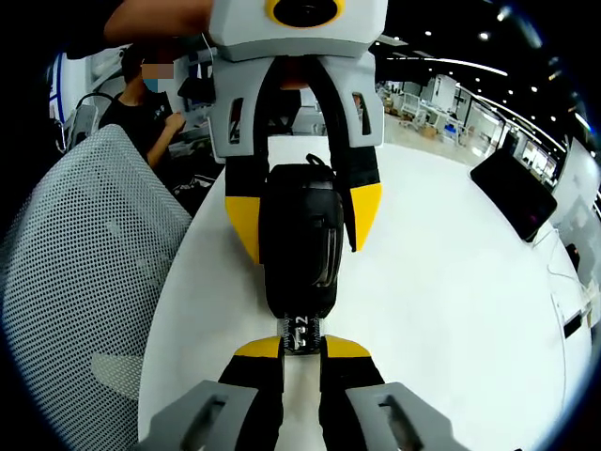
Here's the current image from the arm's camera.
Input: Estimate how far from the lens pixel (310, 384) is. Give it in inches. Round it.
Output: 4
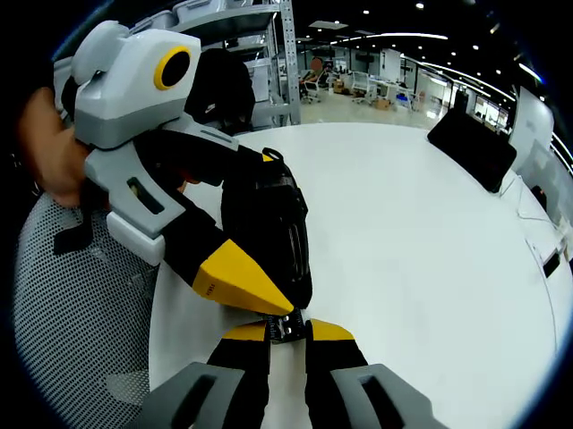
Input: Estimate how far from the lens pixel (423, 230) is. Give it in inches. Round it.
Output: 7
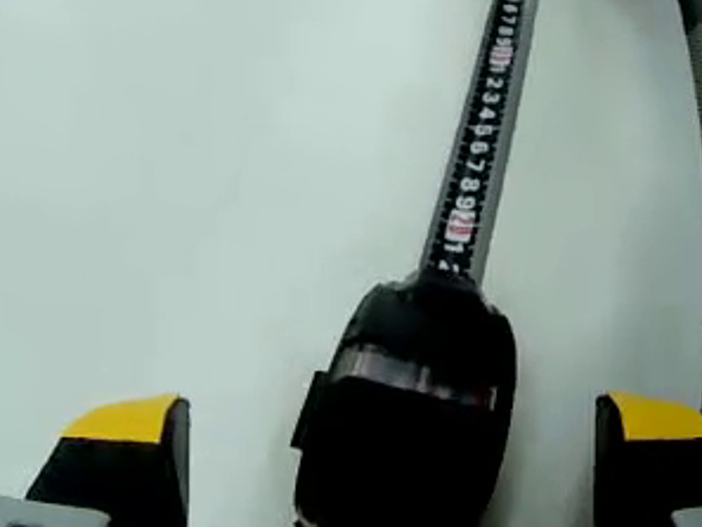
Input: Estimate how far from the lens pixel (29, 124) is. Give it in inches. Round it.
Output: 10
